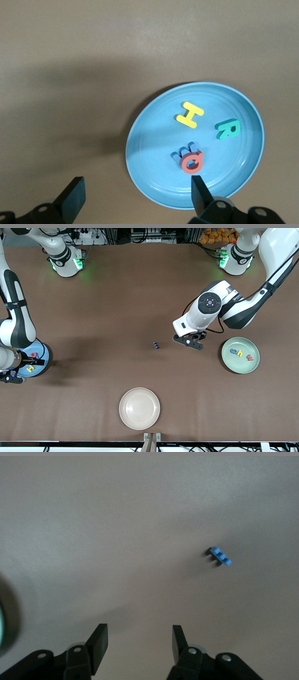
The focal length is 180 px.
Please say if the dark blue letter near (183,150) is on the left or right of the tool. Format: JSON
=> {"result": "right"}
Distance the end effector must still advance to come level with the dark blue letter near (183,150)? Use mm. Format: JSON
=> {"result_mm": 100}
